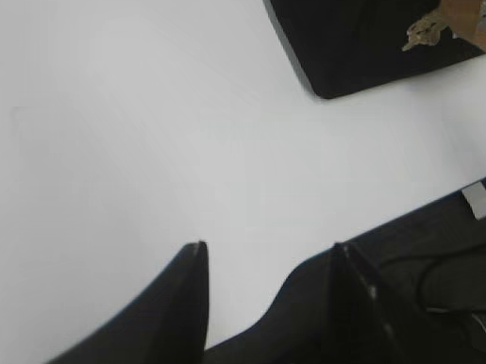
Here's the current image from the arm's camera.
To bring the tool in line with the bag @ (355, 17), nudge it right.
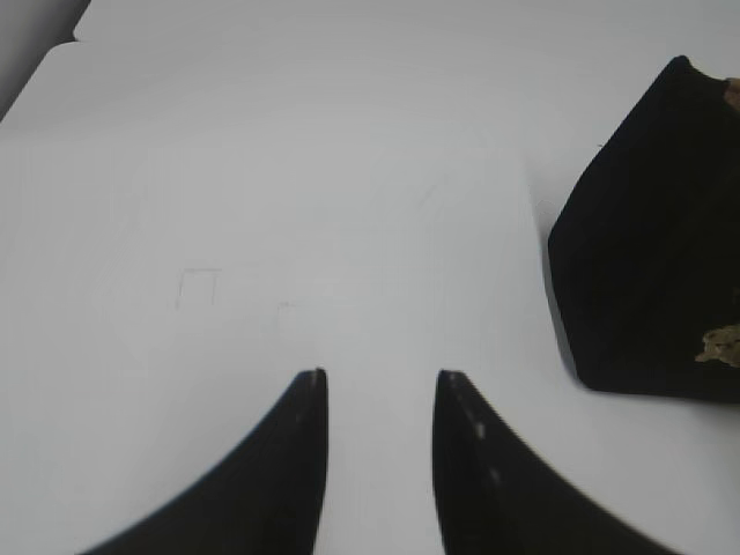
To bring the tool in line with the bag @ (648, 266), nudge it right.
